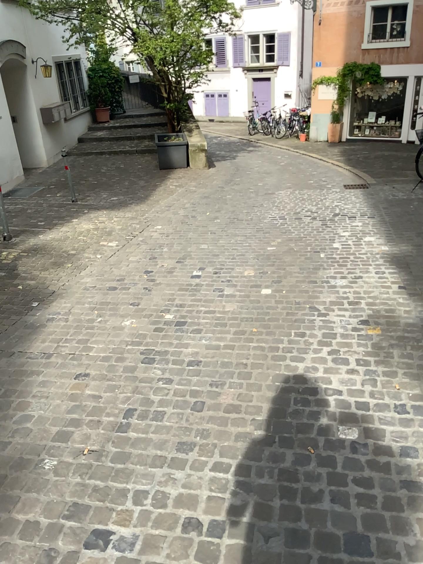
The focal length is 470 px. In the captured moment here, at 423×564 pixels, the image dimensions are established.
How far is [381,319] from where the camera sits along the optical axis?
3205 millimetres

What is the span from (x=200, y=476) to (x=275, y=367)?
35.8 inches

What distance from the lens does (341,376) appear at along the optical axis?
103 inches

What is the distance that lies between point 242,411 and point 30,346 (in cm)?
162

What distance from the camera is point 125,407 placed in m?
2.48

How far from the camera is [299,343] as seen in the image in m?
2.98

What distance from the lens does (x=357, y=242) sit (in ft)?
16.0

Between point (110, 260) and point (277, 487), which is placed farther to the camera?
point (110, 260)

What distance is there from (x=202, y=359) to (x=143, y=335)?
0.55m

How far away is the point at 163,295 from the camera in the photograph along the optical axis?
3.86 meters

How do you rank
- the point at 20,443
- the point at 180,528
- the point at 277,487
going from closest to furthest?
the point at 180,528 → the point at 277,487 → the point at 20,443

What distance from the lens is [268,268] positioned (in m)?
4.30

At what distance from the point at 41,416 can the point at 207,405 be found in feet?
2.85

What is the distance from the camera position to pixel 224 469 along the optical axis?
6.64ft

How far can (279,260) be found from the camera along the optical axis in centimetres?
452

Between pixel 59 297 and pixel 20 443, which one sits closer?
pixel 20 443

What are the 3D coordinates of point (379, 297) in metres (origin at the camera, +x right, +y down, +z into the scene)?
(1.28, 0.16, 3.55)

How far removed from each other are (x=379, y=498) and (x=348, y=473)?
0.16 m

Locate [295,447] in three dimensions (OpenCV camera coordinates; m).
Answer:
(0.38, 0.78, 2.12)

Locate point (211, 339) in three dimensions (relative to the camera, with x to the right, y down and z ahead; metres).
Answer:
(0.01, 0.42, 3.12)

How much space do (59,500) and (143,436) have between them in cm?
47

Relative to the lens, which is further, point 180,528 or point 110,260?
point 110,260

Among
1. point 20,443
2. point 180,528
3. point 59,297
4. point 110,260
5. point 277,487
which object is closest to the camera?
point 180,528
